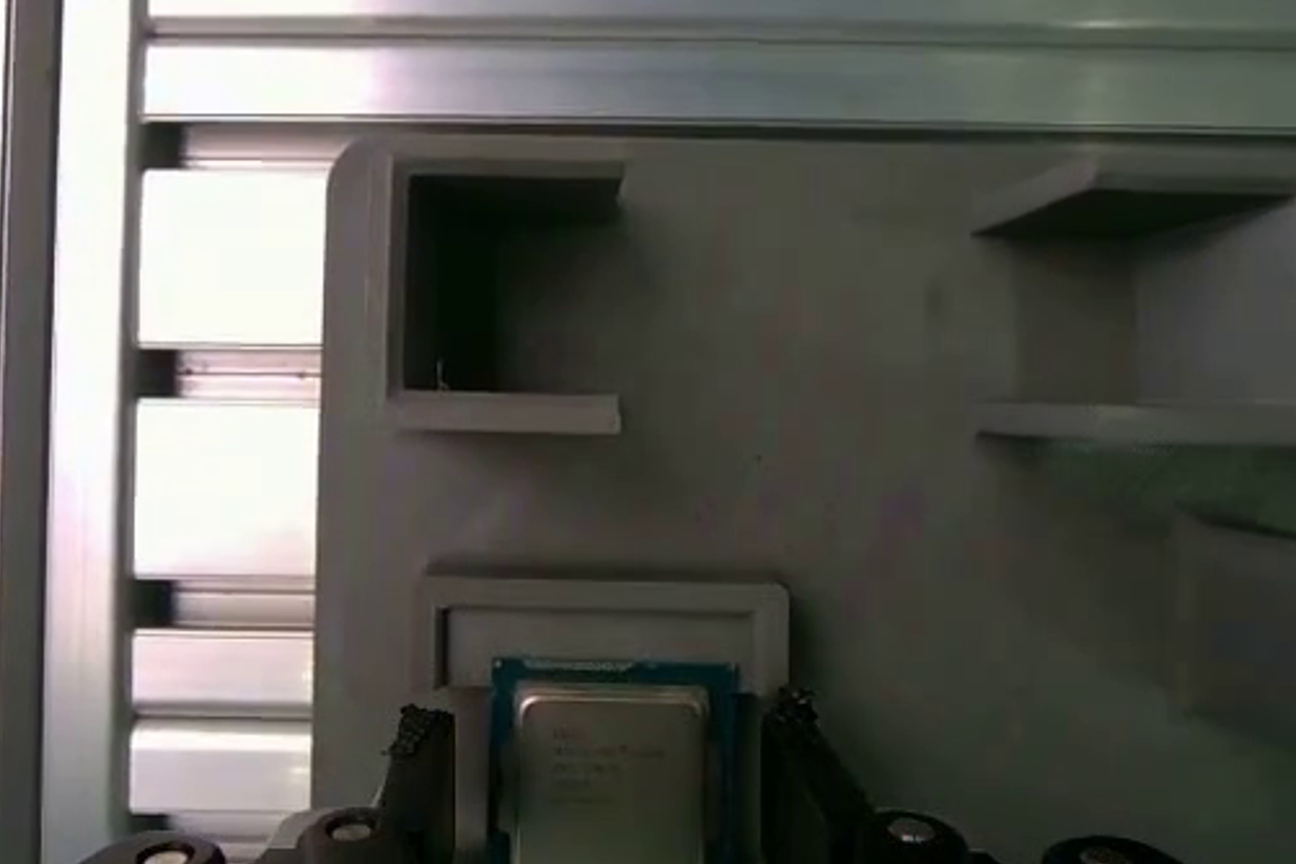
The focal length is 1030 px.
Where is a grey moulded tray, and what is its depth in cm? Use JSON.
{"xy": [1175, 280], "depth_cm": 15.6}
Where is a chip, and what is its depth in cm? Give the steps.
Position in the image: (611, 790)
Edges: (493, 779), (731, 784)
Size in the image = sqrt((731 - 493)^2 + (784 - 779)^2) = 238 px
Actual size: about 3.6 cm
Depth = focal length * actual size / size in the image = 1030 * 3.6 / 238 = 15.6 cm
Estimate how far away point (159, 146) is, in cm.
18.1
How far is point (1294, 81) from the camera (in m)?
0.178
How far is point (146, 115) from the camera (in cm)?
18.0
